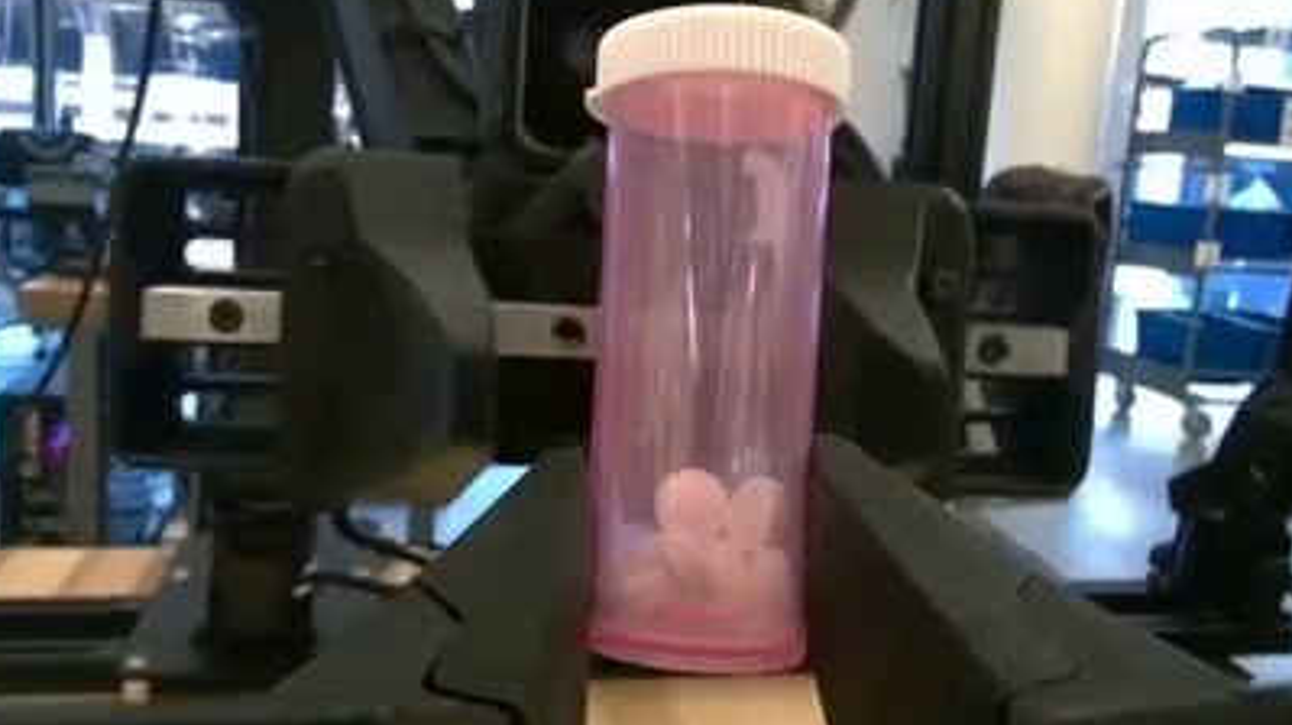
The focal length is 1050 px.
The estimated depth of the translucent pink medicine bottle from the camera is 3.8 inches.
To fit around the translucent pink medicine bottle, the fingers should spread 0.8 inches.
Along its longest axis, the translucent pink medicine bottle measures 2.4 inches.
